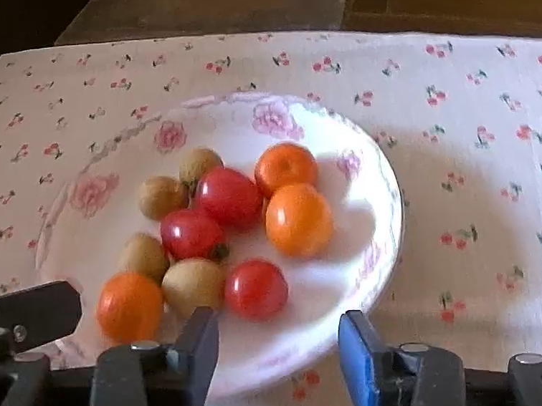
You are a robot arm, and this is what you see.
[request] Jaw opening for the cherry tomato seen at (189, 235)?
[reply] Around 1.3 inches
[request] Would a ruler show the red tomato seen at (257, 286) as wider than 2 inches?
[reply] No
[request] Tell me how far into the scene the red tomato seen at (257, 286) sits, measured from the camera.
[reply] Around 9.1 inches
